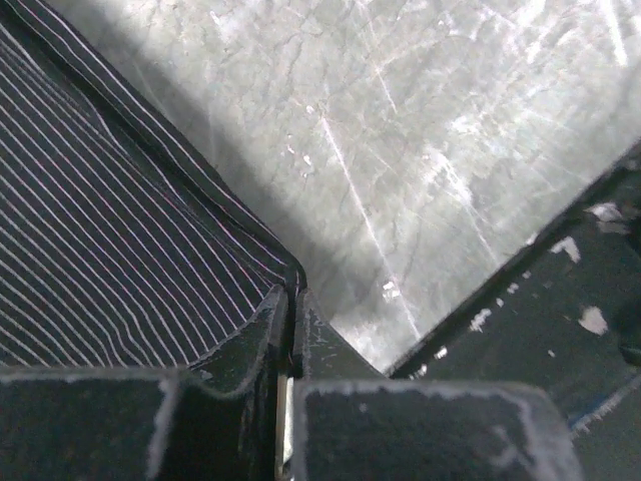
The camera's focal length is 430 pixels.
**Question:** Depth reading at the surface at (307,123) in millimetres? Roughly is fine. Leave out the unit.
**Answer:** 153

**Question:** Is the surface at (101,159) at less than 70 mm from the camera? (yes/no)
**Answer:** no

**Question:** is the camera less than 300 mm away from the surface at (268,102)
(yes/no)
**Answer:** yes

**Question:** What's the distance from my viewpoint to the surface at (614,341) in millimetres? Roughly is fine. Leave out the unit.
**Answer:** 167

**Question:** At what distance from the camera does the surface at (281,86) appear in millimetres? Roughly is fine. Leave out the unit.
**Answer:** 151

